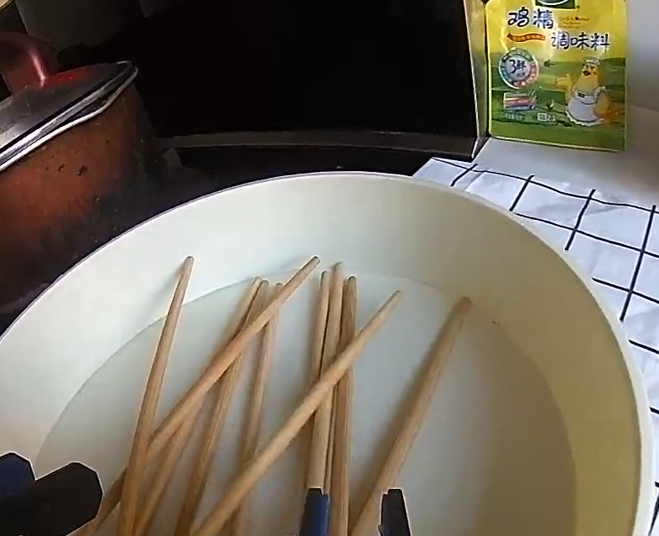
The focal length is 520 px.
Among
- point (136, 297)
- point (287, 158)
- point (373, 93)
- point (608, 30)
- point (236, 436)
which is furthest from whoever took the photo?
point (287, 158)

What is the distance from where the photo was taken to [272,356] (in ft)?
0.826

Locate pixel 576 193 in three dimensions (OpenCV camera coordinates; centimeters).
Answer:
(17.3, -6.1, 33.9)

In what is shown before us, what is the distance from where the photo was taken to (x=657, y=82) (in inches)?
14.57

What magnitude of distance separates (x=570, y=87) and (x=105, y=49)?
0.537 meters

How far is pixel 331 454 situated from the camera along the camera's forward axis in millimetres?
196

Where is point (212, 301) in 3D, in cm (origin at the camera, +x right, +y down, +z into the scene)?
(-6.9, 1.8, 29.8)

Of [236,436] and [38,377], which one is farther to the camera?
[38,377]

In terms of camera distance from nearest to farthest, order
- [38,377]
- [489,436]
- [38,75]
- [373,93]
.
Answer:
[489,436]
[38,377]
[38,75]
[373,93]

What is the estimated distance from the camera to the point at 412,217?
251mm

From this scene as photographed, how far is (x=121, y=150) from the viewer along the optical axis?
293 mm

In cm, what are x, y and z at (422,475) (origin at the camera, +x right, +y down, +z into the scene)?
(3.6, 7.9, 18.4)

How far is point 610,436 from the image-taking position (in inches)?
5.46

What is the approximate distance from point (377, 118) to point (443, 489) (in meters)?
0.374

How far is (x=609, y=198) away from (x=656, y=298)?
9.6cm

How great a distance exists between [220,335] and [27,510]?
0.168 meters

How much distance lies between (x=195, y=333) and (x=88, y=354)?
0.066 m

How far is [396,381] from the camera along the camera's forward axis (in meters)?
0.222

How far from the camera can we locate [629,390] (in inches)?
5.16

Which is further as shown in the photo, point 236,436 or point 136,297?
point 136,297

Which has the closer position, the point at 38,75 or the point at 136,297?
the point at 136,297

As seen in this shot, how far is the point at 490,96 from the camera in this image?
17.43 inches

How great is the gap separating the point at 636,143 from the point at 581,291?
32.5cm
